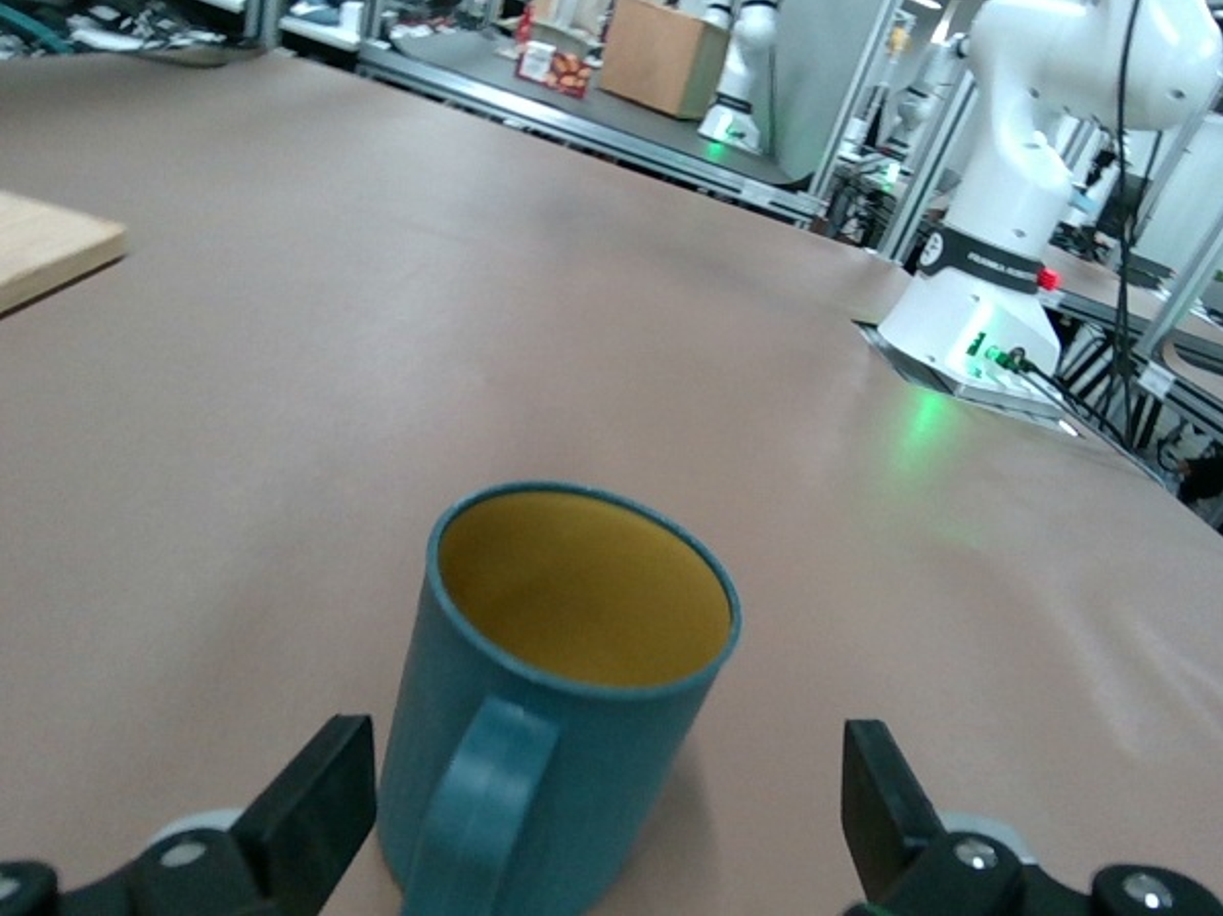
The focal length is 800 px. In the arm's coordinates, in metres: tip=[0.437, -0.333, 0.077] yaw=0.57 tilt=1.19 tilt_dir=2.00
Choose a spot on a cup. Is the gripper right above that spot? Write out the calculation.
Cup: pixel (579, 624)
Where the gripper would land: (602, 755)
Offset right in the image ~ -0.005 m
Offset up in the image ~ 0.067 m
Image right, in the arm's axes = (cos(yaw), sin(yaw)) = (cos(0.57), sin(0.57)) = (0.842, 0.540)
Image up, in the arm's axes = (-sin(yaw), cos(yaw)) = (-0.540, 0.842)
Move = offset right * image right + offset up * image up = -0.005 * (0.842, 0.540) + 0.067 * (-0.540, 0.842) = (-0.040, 0.054) m
Goal = tip + move = (0.437, -0.333) + (-0.040, 0.054) = (0.397, -0.279) m
Distance to move = sqrt((-0.040)**2 + 0.054**2) = 0.067 m
Lined up (within 0.02 m)? 0.067 >= 0.02, so no
